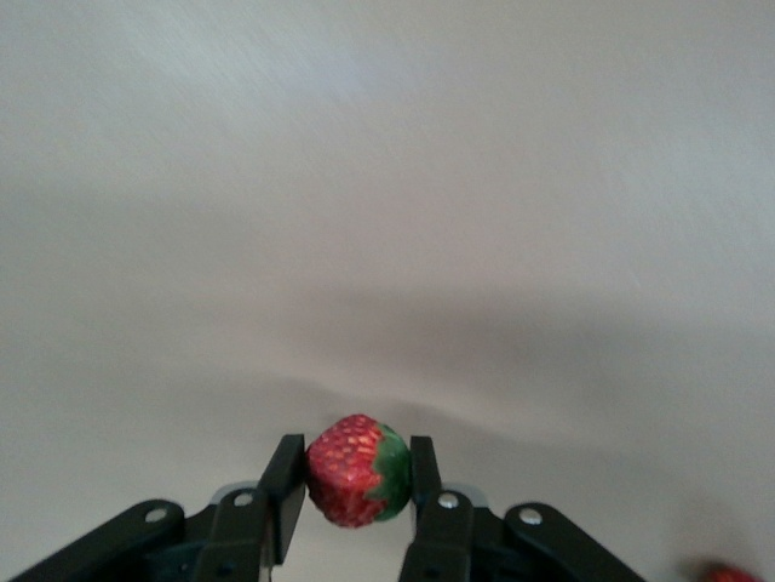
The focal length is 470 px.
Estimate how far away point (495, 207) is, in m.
0.177
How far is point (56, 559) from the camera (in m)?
0.097
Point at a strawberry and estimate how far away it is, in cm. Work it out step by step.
Pixel: (359, 460)
Edges: (358, 414), (358, 526)
Apparent span = 526 - 414 = 112 px
Physical span ≈ 3.2 cm
Distance from the camera = focal length * physical span / apparent span = 470 * 3.2 / 112 = 13.4 cm
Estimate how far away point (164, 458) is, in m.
0.201
